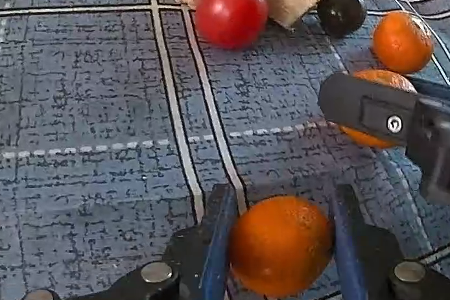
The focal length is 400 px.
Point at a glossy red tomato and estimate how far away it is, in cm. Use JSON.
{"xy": [231, 13], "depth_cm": 15.7}
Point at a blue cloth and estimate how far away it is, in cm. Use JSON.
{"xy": [26, 77], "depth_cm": 12.8}
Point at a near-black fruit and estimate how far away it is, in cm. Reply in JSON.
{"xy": [340, 10], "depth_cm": 19.5}
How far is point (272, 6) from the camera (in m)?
0.181
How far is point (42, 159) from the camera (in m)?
0.112
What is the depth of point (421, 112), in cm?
10.6
